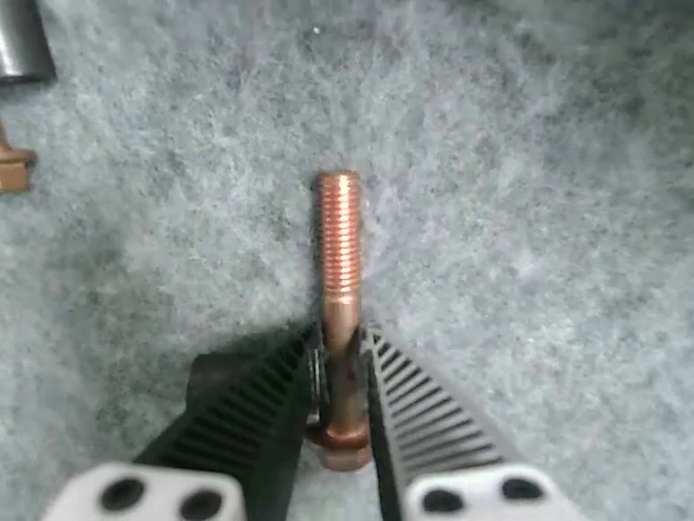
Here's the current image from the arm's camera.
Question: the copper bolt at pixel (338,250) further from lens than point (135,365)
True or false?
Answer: False

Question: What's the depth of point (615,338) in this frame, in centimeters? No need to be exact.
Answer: It's 12 cm away.

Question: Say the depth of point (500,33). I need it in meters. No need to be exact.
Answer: Point (500,33) sits about 0.10 m away.

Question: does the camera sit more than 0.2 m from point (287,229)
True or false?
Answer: False

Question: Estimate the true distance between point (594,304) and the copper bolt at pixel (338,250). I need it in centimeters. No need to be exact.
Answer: I'd say 6 cm.

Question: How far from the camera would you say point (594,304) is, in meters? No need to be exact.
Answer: Looks like 0.11 m.

